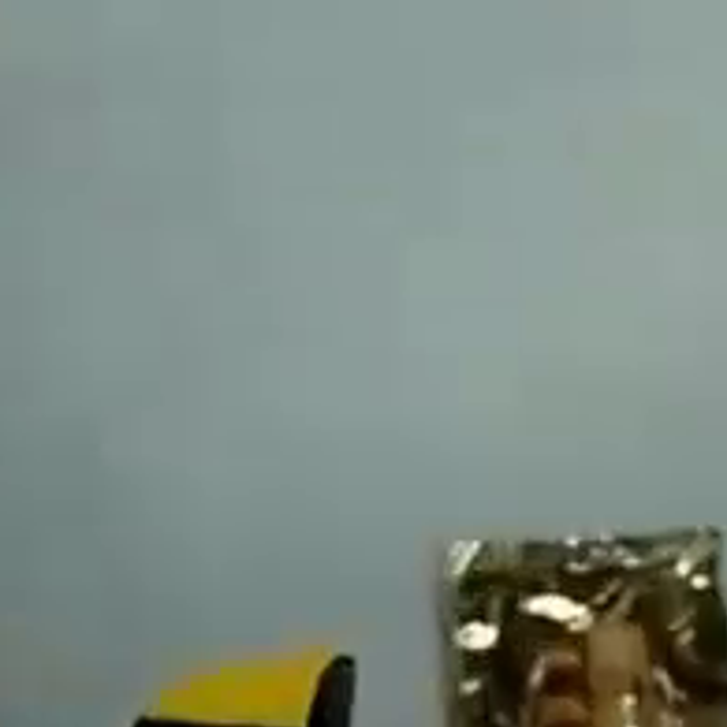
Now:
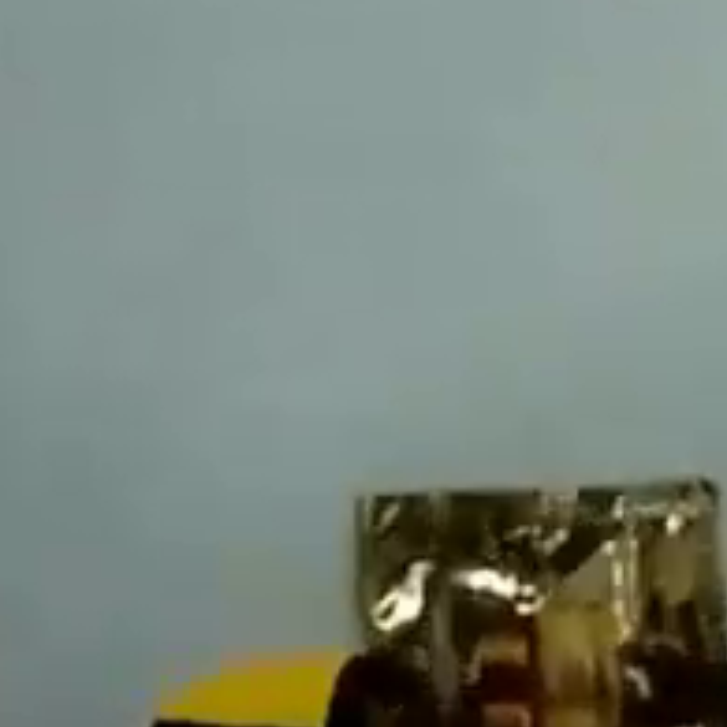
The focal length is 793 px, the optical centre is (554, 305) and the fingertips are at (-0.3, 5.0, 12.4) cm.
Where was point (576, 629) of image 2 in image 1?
[617, 643]
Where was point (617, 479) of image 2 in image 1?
[642, 529]
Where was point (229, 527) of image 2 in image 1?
[297, 556]
